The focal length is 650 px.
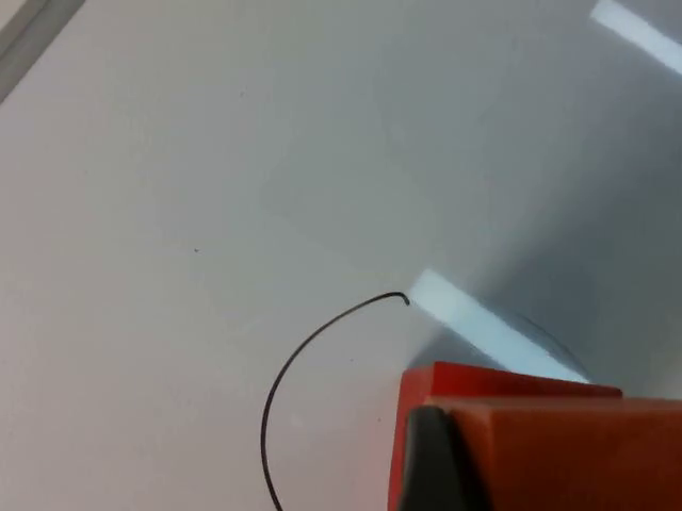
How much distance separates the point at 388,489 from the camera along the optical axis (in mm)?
210

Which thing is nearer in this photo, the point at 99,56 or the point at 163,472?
the point at 163,472

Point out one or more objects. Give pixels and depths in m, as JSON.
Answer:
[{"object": "orange cube", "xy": [575, 459], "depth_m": 0.092}]

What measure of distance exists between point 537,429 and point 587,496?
1.1 cm

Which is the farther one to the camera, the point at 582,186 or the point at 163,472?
the point at 582,186

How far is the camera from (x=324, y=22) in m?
0.25

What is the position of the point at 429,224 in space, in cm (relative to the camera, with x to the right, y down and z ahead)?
(3.0, -1.5, 23.1)

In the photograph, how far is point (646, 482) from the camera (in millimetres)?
90

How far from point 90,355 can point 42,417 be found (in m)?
0.02

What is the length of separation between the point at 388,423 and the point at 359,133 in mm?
103

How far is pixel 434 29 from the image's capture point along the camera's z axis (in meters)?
0.25

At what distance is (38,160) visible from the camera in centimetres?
23.0

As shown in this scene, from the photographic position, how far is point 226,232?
0.23 metres

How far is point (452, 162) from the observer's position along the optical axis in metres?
0.24

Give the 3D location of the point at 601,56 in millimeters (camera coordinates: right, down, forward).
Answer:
(98, -80, 250)

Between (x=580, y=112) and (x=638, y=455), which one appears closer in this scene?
(x=638, y=455)

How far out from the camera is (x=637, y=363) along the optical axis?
8.84 inches

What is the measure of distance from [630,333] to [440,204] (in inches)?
3.09
